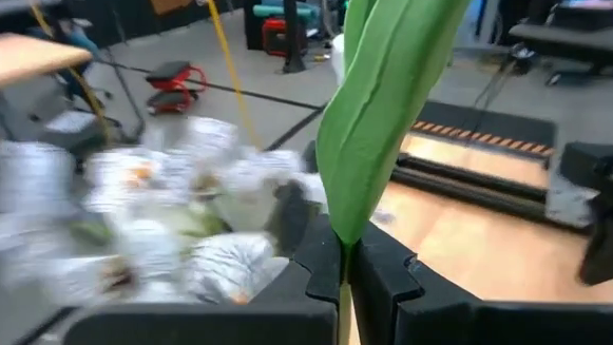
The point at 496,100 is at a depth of 2.8 metres.
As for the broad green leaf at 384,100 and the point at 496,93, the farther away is the point at 496,93.
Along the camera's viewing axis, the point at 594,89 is 2.8 metres out.
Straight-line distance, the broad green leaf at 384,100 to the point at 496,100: 3.1 metres.
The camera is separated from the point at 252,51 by 4.4 metres.
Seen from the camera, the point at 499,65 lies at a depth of 3.4 metres.
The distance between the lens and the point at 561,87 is 2.9 metres.
